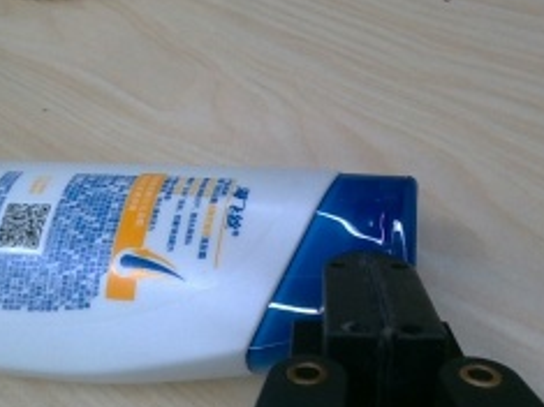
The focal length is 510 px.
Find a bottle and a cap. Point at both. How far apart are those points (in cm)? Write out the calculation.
Bottle: at (65, 269), depth ≈ 11.9 cm
Cap: at (353, 211), depth ≈ 10.3 cm
Offset across the image ≈ 6.8 cm
Depth offset = 11.9 - 10.3 = 1.6 cm
Total distance = √(offset across the image² + depth offset²) = √(6.8² + 1.6²) = 7.0 cm
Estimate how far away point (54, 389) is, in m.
0.141
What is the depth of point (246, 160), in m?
0.176
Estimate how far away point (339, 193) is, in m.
0.108
